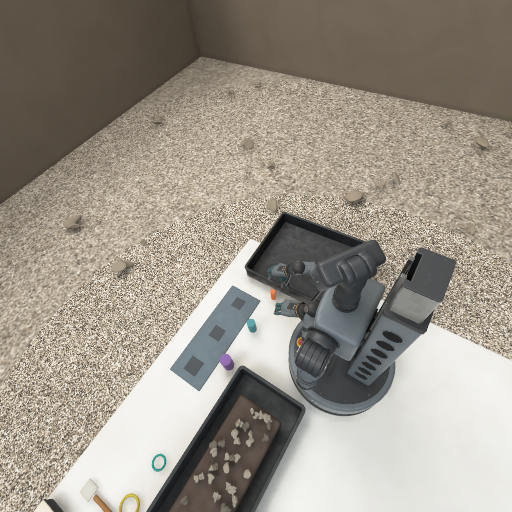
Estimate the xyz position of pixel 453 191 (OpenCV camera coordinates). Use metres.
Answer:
(1.308, -0.427, 2.010)

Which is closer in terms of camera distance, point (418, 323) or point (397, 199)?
point (418, 323)

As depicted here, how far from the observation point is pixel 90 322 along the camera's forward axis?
1754 millimetres

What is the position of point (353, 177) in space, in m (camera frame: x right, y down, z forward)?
(0.699, -0.563, 2.176)

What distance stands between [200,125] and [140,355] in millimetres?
2039

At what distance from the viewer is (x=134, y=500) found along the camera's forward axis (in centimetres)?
126.8

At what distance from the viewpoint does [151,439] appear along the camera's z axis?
1386mm

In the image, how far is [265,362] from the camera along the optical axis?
1522 millimetres

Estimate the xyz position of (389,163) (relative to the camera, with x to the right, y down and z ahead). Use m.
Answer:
(0.974, -0.675, 2.217)

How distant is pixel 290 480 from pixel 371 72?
297.9cm

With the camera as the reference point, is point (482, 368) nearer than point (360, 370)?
No

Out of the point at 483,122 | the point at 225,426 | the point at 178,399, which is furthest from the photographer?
the point at 483,122

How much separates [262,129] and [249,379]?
202.8 centimetres

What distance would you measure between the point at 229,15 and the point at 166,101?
101.7 centimetres

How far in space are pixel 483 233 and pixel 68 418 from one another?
2.473m

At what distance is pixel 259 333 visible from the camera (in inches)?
63.31

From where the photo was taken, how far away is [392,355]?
869 mm

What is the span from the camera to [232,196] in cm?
219.7

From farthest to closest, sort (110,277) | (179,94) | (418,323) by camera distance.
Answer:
(179,94) → (110,277) → (418,323)

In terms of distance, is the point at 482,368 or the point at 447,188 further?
the point at 447,188

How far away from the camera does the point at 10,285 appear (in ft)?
6.433

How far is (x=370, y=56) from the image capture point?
253.0 cm

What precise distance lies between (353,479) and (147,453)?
890 mm
